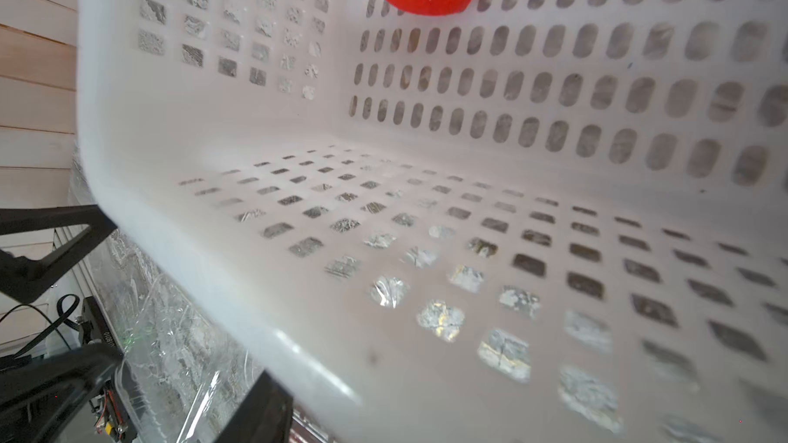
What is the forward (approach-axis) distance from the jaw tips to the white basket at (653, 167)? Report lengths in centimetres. 3.1 centimetres
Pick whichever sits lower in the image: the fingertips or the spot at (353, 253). the fingertips
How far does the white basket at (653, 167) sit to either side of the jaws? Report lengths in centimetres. right: 10.0 centimetres
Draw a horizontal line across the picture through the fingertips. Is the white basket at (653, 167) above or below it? above
